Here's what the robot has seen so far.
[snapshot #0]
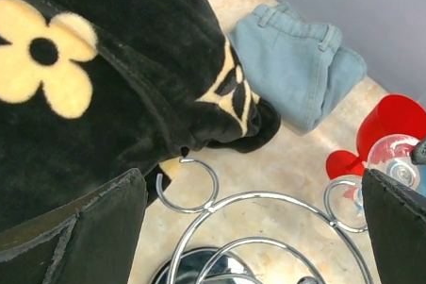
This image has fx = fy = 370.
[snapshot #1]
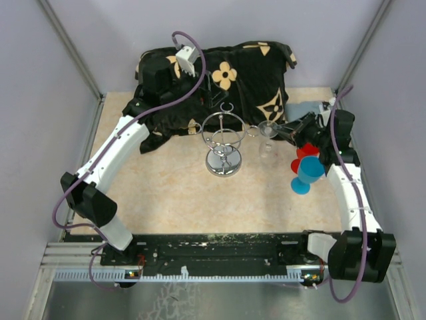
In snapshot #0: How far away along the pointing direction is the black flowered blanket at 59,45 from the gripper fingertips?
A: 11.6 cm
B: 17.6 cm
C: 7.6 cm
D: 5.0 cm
B: 17.6 cm
